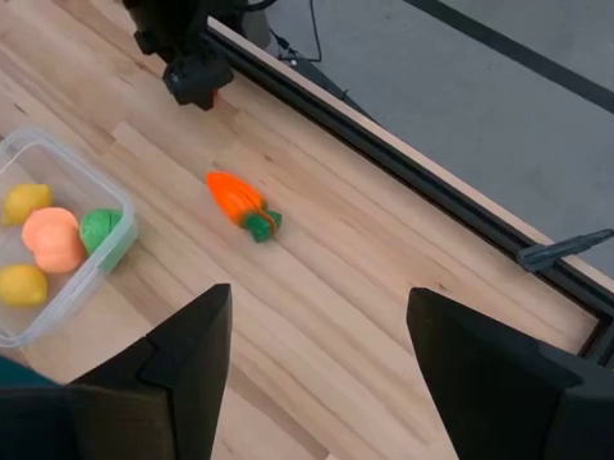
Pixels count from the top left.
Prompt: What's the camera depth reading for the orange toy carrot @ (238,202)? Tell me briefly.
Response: Close to 40.6 centimetres.

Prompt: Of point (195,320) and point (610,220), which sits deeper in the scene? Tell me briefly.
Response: Farther: point (610,220)

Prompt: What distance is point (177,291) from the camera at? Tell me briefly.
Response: Somewhere near 41.2 centimetres.

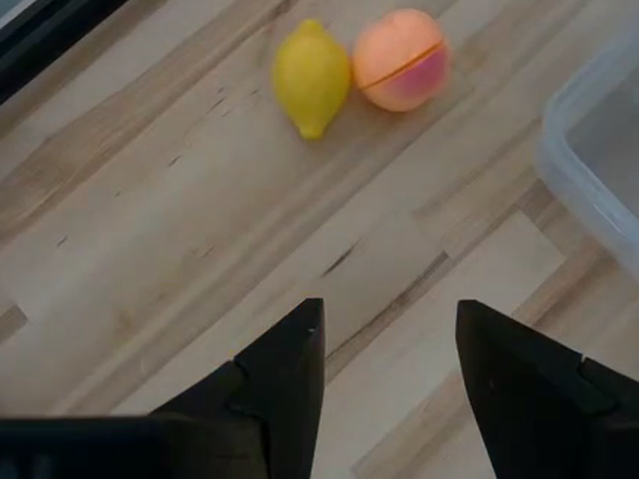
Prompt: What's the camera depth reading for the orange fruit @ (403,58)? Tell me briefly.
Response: Close to 24.0 centimetres.

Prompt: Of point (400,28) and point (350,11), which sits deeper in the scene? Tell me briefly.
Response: Farther: point (350,11)

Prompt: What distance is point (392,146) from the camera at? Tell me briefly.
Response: Somewhere near 28.1 centimetres.

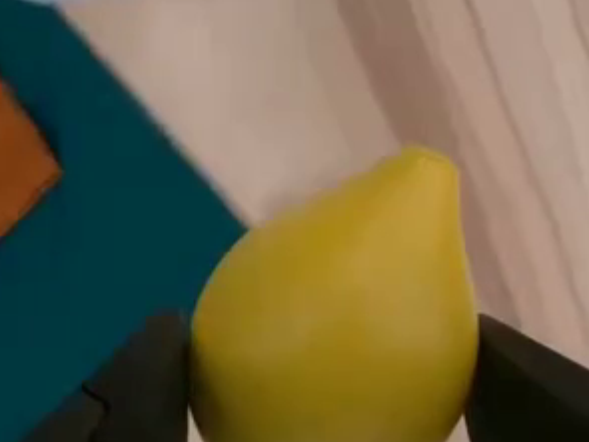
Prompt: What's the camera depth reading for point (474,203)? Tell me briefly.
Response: Close to 29.4 centimetres.

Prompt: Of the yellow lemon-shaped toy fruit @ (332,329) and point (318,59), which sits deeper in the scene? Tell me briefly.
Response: Farther: point (318,59)

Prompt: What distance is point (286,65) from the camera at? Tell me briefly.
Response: Somewhere near 28.0 centimetres.

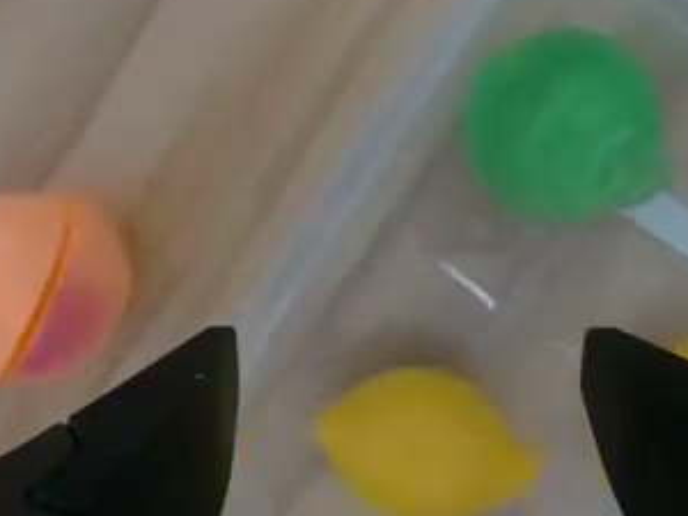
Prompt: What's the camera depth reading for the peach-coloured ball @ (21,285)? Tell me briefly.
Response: Close to 18.4 centimetres.

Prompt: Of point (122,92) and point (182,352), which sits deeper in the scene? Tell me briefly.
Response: Farther: point (122,92)

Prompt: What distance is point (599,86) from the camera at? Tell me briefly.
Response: Somewhere near 17.1 centimetres.

